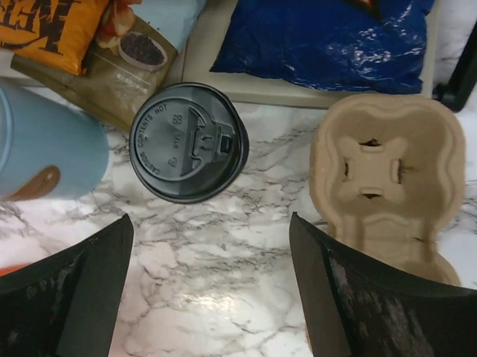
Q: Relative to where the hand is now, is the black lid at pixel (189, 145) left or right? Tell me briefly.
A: Looks like left.
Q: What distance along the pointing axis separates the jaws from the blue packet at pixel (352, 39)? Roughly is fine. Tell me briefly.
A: Looks like 149mm.
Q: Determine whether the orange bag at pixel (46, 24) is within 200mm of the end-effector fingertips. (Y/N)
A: N
